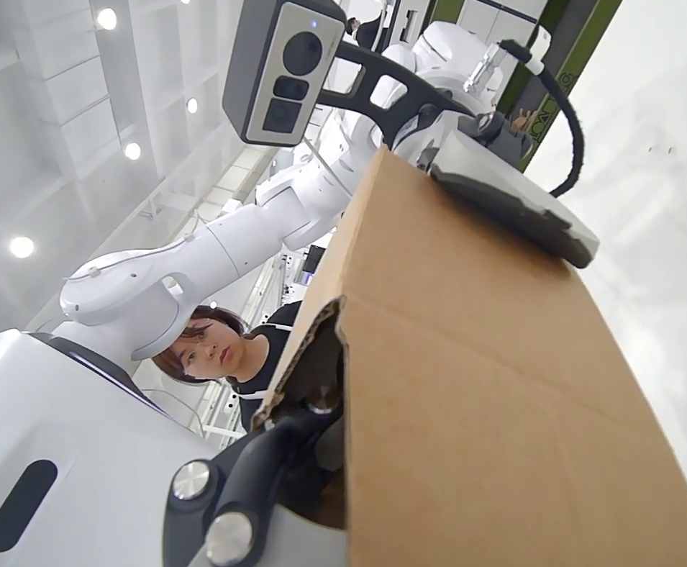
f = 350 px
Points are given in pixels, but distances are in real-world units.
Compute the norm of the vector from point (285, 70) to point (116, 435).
34.1cm
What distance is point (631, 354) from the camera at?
23.6cm
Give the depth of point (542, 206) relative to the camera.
8.8cm
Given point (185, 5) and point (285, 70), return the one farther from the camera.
Point (185, 5)
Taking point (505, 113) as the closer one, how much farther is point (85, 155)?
284.8cm
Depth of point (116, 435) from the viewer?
32.0cm
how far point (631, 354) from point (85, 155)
481.6cm
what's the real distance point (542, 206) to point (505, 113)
104.7cm
